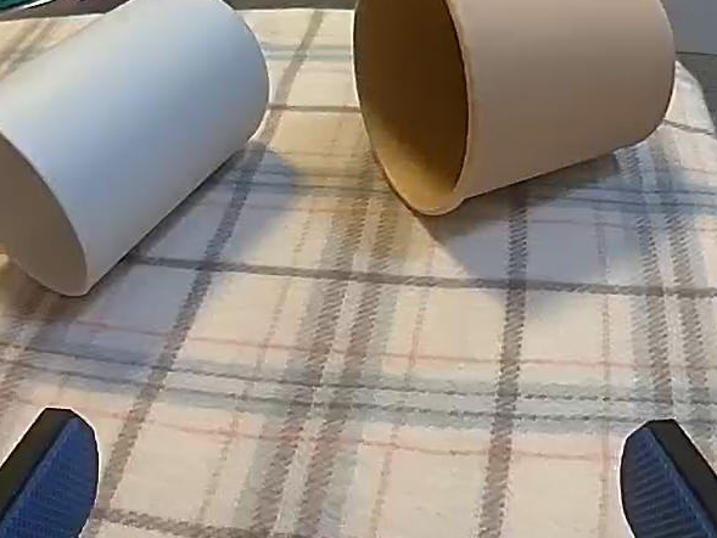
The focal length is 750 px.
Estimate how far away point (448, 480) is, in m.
0.183
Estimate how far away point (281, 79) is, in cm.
32.9
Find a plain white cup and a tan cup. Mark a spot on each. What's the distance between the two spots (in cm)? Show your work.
Plain white cup: pixel (95, 138), depth ≈ 20.7 cm
Tan cup: pixel (500, 71), depth ≈ 20.8 cm
Gap across the image ≈ 11.8 cm
Depth gap = 20.8 - 20.7 = 0.1 cm
Total distance = √(gap across the image² + depth gap²) = √(11.8² + 0.1²) = 11.8 cm
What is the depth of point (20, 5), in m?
0.534
